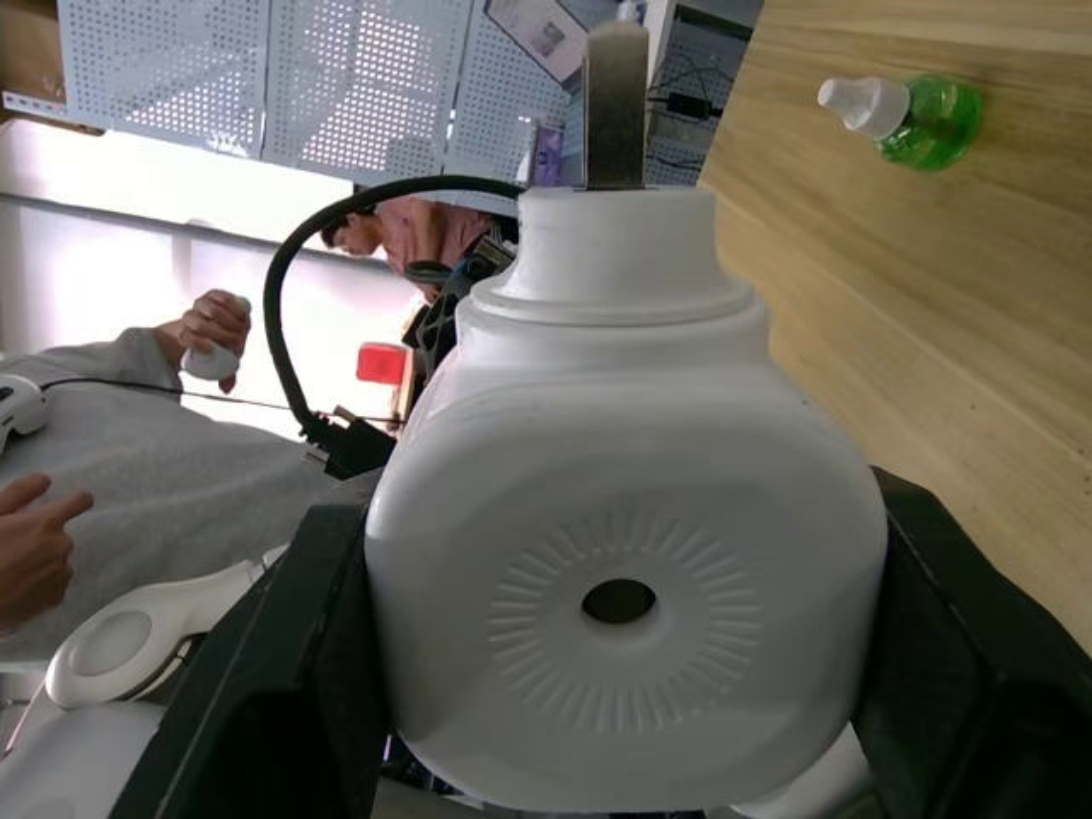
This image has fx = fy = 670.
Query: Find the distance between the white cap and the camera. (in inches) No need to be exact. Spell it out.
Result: Thirteen inches
